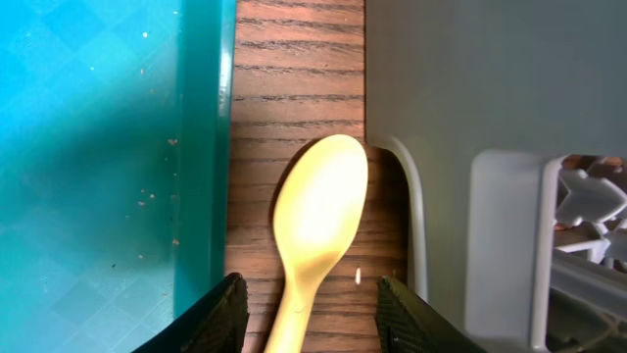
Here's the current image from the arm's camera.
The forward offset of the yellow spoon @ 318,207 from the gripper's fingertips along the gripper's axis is 2.6 centimetres.
